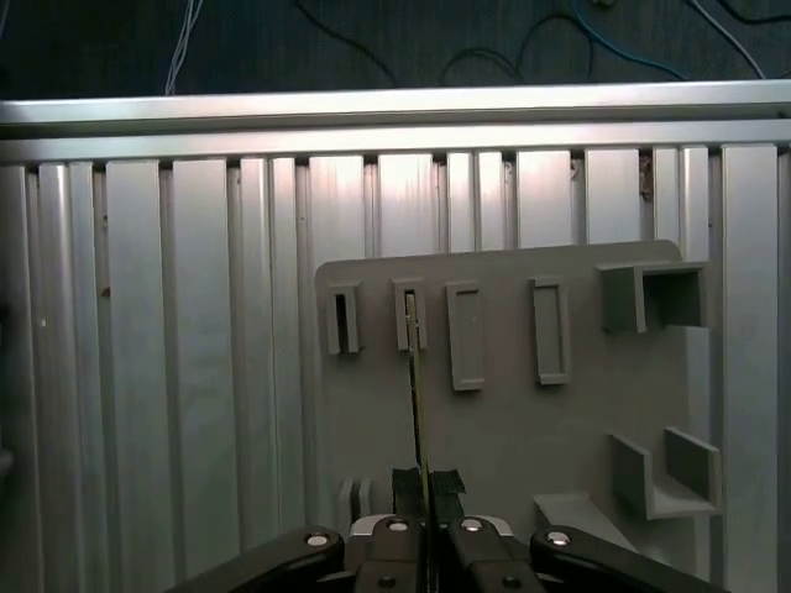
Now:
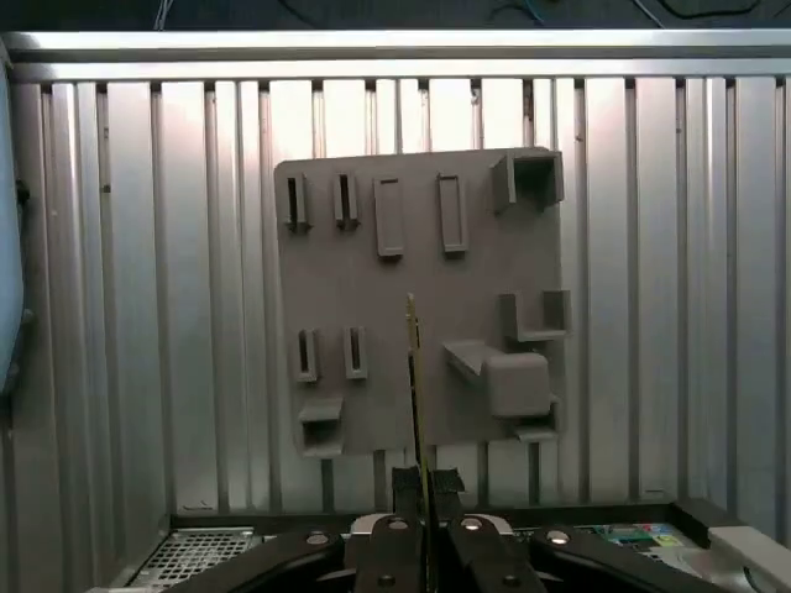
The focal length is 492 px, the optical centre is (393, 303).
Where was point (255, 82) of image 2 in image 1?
[291, 157]
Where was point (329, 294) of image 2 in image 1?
[386, 433]
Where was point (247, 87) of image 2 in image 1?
[281, 164]
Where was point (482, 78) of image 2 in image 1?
[586, 148]
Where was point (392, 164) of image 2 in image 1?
[470, 267]
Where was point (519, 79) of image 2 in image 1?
[635, 149]
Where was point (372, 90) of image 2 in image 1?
[441, 164]
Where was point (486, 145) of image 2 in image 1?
[591, 235]
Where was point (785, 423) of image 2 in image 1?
out of view
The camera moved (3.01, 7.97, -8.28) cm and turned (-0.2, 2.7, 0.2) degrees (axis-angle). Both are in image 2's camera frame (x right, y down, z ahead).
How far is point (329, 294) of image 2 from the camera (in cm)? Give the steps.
In image 1: (386, 433)
Lens distortion: small
Corrected for the turn = (386, 433) rotated by (0.2, -2.7, -0.2) degrees = (363, 431)
Shift in y = 431 − 294 = 137 px
Pixels from centre = 431 − 303 = 128 px
Depth = (focal length × move down − pixels from centre × move ahead) ÷ shift = (492 × 7.97 − 128 × (-8.28)) ÷ 137 = (3921.24 − (-1059.84)) ÷ 137 = 4981.08 ÷ 137 = 36.4 cm
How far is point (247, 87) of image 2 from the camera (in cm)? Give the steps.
In image 1: (281, 164)
Lens distortion: small
Corrected for the turn = (281, 164) rotated by (0.2, -2.7, -0.2) degrees = (256, 161)
Shift in y = 161 − 87 = 74 px
Pixels from centre = 161 − 303 = -142 px
Depth = (focal length × move down − pixels from centre × move ahead) ÷ shift = (492 × 7.97 − (-142) × (-8.28)) ÷ 74 = (3921.24 − 1175.76) ÷ 74 = 2745.48 ÷ 74 = 37.1 cm
